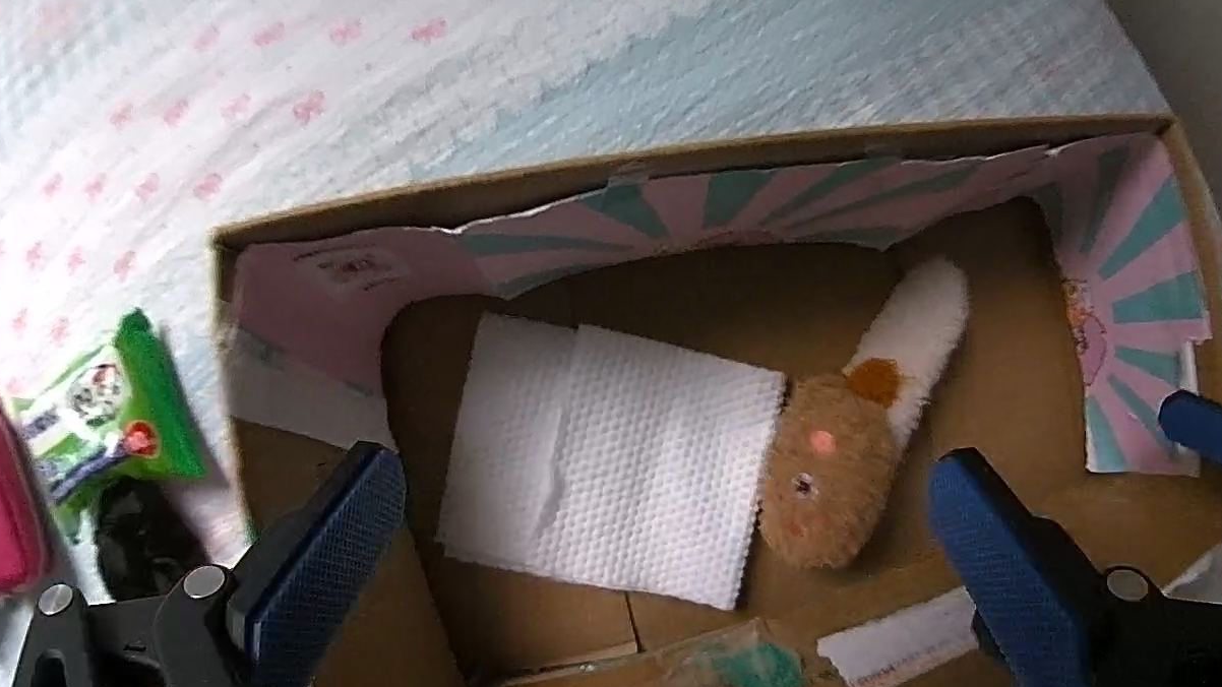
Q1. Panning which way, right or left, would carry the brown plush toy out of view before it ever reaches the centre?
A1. left

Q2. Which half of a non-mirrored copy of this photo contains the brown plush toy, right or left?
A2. right

